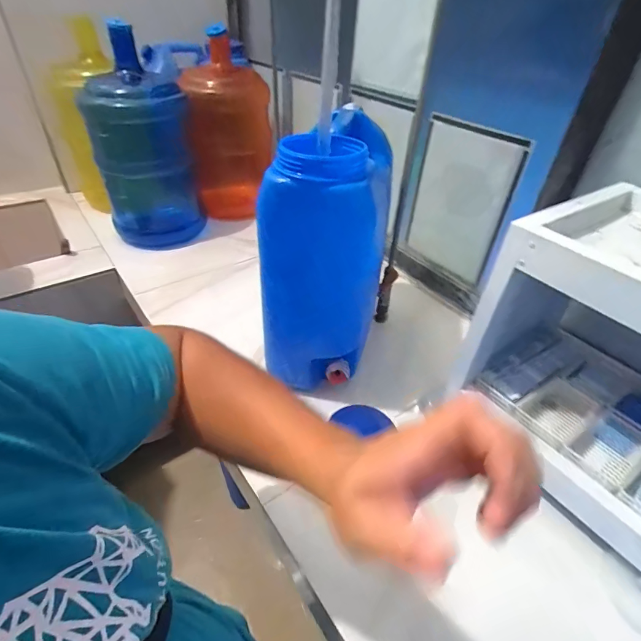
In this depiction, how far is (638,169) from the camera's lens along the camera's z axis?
61.1 cm

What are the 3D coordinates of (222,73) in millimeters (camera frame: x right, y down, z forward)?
(-280, -704, 1115)

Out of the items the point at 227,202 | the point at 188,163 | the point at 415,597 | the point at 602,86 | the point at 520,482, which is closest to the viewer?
the point at 520,482

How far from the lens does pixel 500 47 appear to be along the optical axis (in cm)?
124.1

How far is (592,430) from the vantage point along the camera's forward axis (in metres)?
0.601

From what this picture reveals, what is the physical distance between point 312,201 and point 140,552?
1.353 ft

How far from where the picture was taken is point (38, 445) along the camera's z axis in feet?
0.662

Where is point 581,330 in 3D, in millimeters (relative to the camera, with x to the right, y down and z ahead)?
(482, 18, 721)

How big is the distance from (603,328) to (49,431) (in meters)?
0.809

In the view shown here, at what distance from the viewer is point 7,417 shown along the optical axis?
0.628ft

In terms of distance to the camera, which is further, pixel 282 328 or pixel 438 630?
pixel 282 328

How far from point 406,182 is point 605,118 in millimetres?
381

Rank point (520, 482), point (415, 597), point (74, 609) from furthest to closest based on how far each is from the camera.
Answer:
point (415, 597) > point (74, 609) > point (520, 482)

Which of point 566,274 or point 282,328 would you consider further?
point 282,328

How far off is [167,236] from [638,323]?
3.464 ft

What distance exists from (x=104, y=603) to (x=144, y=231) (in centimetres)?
98.5

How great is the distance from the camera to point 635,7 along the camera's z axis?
507mm

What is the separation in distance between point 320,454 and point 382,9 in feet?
3.182

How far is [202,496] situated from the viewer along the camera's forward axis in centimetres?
141.9

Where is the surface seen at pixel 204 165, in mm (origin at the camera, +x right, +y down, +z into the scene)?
(-350, -467, 1176)

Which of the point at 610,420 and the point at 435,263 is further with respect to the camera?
the point at 435,263

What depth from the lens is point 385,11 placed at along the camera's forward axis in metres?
0.850

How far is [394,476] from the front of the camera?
0.202m
